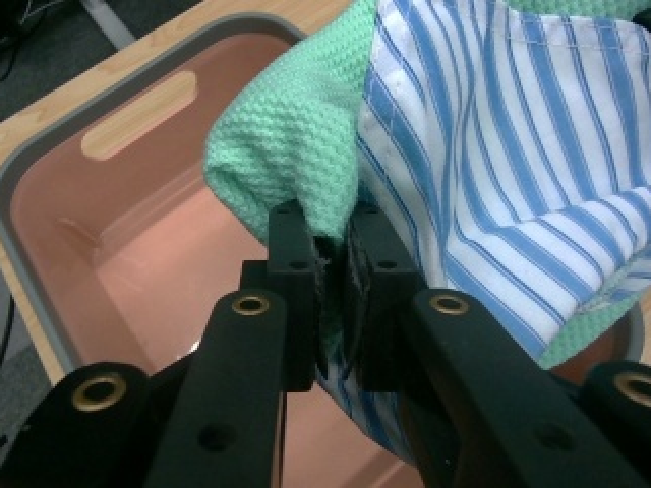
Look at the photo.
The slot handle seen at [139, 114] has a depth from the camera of 266 millimeters.
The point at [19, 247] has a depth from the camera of 209 millimeters.
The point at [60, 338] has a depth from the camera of 181 millimeters.
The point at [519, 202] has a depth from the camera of 117 millimeters.
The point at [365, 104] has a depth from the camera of 100 millimeters.
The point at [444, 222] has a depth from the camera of 107 millimeters.
